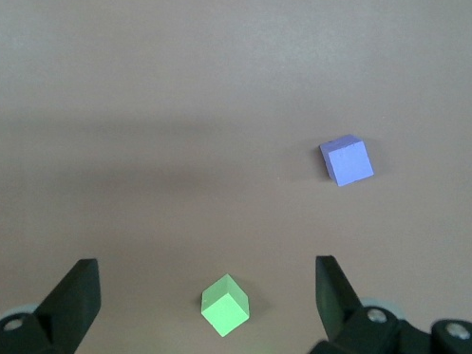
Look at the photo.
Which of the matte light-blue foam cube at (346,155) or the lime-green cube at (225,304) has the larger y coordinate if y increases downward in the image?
The lime-green cube

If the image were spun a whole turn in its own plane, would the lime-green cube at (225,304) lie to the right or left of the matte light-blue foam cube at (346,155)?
Left

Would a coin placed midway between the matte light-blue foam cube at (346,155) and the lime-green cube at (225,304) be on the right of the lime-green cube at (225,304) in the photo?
Yes

